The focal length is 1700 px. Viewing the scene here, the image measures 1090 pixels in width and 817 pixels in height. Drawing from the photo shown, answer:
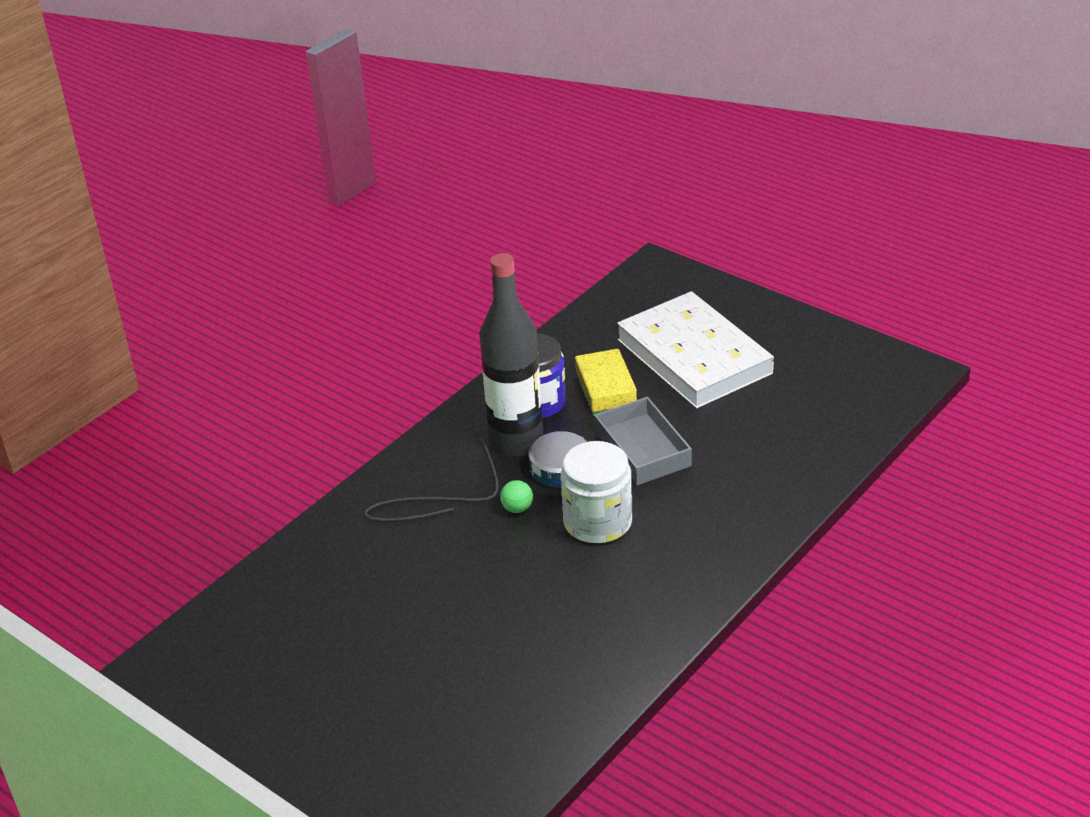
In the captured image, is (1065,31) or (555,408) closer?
(555,408)

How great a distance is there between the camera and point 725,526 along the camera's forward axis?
2205mm

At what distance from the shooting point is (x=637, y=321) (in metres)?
2.509

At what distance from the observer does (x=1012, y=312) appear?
4.067m

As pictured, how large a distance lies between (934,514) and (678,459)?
141.5 centimetres

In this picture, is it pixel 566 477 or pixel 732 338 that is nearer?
pixel 566 477

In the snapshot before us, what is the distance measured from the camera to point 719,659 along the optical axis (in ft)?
10.685

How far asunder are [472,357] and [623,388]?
5.515ft

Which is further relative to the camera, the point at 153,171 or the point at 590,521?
the point at 153,171

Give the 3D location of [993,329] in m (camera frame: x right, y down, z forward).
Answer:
(1.062, -0.186, 4.018)

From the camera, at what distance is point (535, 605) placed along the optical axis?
2113mm

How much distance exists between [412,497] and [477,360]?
69.58 inches

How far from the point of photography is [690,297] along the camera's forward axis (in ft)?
8.368

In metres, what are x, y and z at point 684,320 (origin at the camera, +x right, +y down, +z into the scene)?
(0.206, -0.129, 2.505)

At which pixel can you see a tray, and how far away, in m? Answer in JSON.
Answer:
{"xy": [644, 439], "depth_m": 2.344}

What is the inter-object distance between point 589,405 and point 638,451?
11.4 centimetres

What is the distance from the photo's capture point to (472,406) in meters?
2.425

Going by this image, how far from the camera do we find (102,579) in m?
3.513

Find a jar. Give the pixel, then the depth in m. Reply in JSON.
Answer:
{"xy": [596, 492], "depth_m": 2.135}
